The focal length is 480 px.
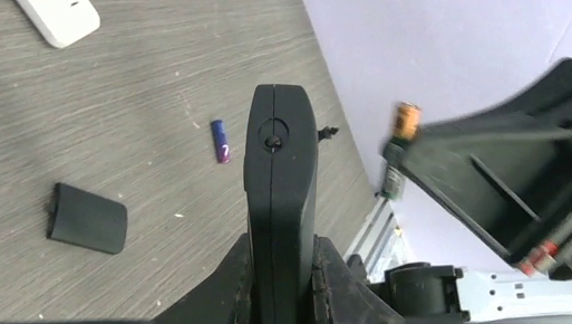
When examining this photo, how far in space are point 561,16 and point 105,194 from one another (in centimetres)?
64.0

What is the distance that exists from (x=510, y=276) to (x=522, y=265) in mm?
330

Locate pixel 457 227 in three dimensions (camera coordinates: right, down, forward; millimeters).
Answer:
(295, 112, 819)

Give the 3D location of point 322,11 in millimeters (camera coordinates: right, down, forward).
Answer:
(59, -237, 775)

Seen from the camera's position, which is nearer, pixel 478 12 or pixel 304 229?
pixel 304 229

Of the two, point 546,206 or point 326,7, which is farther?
point 326,7

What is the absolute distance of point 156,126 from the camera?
1.361ft

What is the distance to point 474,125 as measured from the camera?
0.709 feet

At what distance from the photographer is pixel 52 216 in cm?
30.9

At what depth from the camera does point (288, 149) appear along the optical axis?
90 mm

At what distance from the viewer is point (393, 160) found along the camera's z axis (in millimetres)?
205

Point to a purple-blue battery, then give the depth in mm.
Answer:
[220, 141], 478 mm

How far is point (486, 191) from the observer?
222mm

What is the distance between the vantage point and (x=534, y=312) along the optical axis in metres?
0.489

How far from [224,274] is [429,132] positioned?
5.25 inches

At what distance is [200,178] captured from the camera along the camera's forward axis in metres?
0.446

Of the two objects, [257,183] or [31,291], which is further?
[31,291]

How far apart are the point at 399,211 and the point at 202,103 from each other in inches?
19.42
